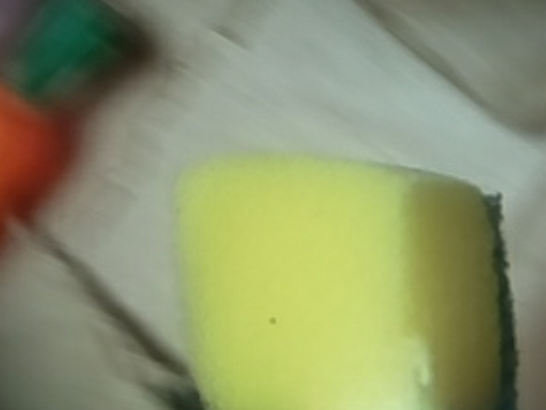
The scene depth at the point at (490, 37) is 5.5 inches.
The scene depth at the point at (146, 27) is 6.9 inches.
The scene depth at the point at (370, 35) is 6.0 inches.
The scene depth at the point at (476, 6) is 5.5 inches.
The scene depth at the point at (97, 245) is 7.0 inches.
The scene depth at the point at (145, 316) is 6.8 inches.
The scene depth at the point at (543, 346) is 5.1 inches.
A string stretched from the point at (370, 35) to the point at (146, 27) would measure 2.5 inches.
